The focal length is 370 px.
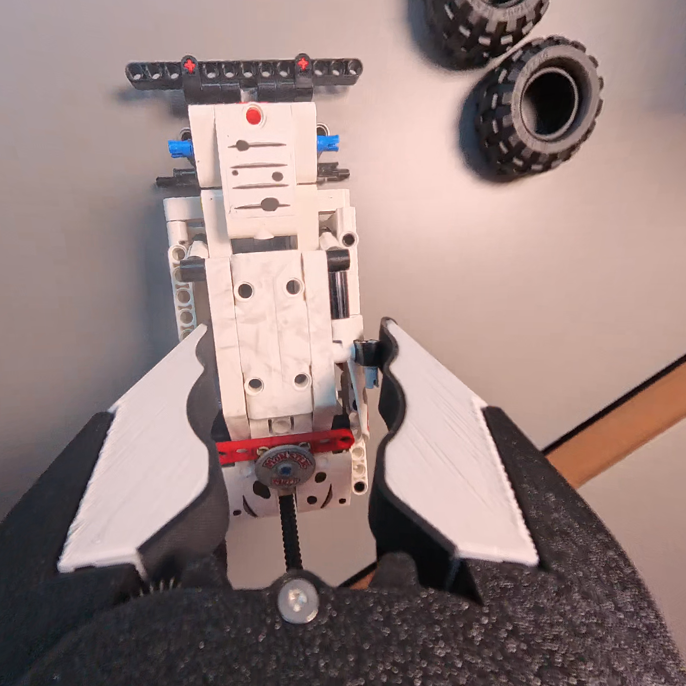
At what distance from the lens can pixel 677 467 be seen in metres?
0.241

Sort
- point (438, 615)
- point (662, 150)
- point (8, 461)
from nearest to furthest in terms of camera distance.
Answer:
point (438, 615) < point (8, 461) < point (662, 150)

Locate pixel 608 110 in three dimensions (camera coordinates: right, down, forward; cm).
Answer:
(13.6, -12.0, 22.0)

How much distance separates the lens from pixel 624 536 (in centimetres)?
24.8

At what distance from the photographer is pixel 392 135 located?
0.658ft

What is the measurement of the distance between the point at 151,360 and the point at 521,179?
227 millimetres

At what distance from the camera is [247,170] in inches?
4.70

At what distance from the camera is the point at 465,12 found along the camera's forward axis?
172mm

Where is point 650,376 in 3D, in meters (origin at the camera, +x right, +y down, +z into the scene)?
(0.194, 0.023, 0.264)

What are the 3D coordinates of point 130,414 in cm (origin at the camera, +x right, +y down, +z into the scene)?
(-5.1, 1.7, 8.3)

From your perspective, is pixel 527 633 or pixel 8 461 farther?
pixel 8 461

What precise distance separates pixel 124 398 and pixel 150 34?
178 mm

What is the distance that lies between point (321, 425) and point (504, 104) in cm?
16.6

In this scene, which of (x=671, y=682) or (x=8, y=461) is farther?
(x=8, y=461)

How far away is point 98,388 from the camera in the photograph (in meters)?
0.198

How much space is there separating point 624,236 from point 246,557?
305 mm

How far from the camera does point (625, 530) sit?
247 millimetres

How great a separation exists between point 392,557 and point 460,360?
0.188m

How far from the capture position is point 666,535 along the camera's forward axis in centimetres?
25.4

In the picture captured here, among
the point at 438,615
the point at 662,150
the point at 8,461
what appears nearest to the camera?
the point at 438,615

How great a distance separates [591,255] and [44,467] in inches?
13.56

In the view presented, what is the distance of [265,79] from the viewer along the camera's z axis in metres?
0.165
